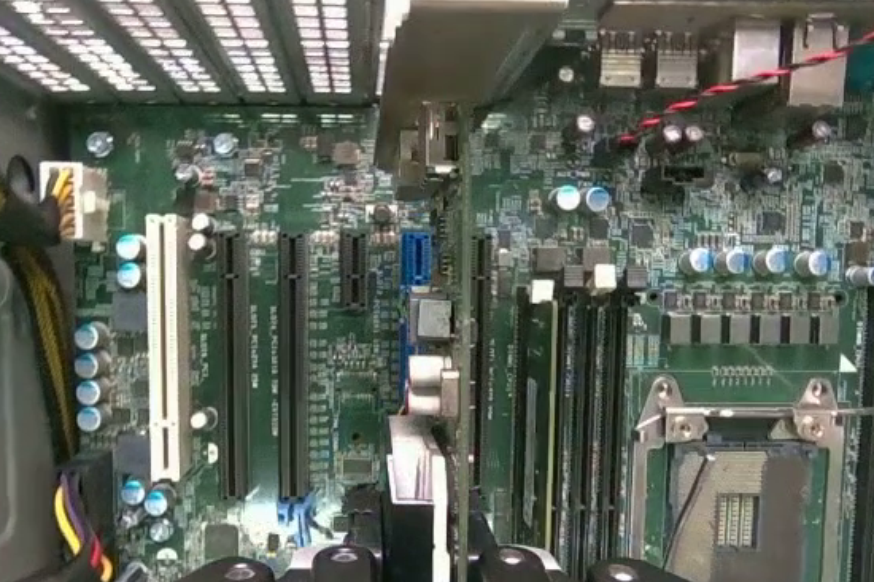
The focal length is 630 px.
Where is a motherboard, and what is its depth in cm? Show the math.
Position in the image: (668, 317)
Edge pixels: (80, 325), (865, 369)
Size in pixels = √((865 - 80)² + (369 - 325)²) = 786 px
True size ≈ 27.2 cm
Depth = focal length × true size / size in pixels = 630 × 27.2 / 786 = 21.8 cm
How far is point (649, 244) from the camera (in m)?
0.21
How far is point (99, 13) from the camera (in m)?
0.14
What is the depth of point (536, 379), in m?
0.21
